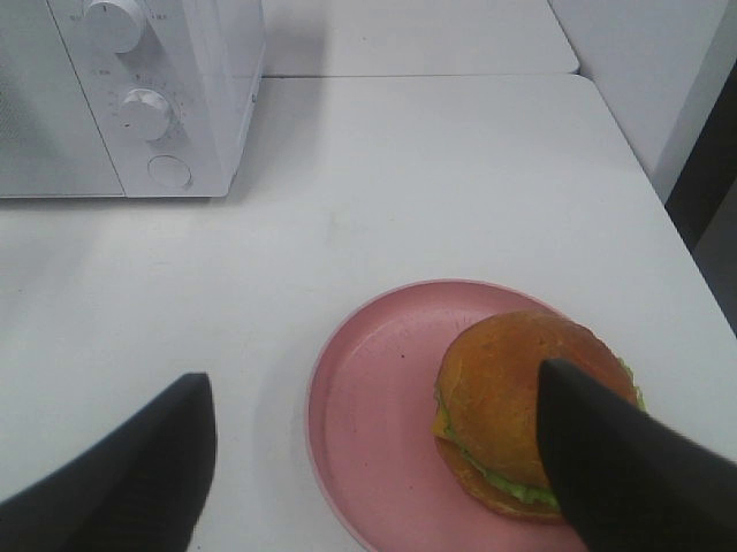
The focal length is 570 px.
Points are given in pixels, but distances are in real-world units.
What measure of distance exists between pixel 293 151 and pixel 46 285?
10.28 inches

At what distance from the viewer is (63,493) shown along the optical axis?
73mm

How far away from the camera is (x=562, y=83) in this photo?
0.705 meters

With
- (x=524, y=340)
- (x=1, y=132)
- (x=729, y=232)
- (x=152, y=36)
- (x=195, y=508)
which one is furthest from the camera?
(x=729, y=232)

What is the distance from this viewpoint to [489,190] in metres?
0.561

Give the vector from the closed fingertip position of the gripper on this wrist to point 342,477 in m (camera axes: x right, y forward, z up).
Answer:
(-0.021, 0.240, -0.099)

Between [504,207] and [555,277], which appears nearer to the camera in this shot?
[555,277]

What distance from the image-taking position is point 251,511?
348 mm

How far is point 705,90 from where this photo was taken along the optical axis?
0.494 metres

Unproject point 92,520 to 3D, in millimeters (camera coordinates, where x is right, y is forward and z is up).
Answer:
(-32, 67, -31)

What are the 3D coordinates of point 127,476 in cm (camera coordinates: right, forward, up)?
(-3.2, 7.7, -3.0)

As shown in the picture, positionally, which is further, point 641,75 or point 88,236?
point 641,75

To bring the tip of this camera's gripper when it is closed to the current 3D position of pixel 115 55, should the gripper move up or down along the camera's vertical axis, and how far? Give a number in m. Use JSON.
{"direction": "up", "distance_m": 0.186}

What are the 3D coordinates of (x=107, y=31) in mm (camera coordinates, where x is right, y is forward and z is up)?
(-179, 399, 154)

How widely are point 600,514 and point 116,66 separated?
1.469 feet

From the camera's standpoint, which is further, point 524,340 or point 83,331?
point 83,331

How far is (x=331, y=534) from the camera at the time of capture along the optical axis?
0.339 m

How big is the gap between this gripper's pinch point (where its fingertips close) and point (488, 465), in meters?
0.208

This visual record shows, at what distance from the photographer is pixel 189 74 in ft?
1.440

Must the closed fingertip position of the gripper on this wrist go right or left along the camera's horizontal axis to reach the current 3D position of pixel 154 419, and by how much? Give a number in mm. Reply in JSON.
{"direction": "left", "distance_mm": 39}

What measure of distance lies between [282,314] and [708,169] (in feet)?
1.382

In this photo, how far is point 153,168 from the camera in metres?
0.503

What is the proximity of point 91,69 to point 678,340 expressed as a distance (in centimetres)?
48.8

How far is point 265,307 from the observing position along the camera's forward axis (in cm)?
45.7

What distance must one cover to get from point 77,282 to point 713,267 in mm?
610

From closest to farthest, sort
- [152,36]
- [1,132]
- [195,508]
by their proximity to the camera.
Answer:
[195,508] → [152,36] → [1,132]

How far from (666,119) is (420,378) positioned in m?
0.346
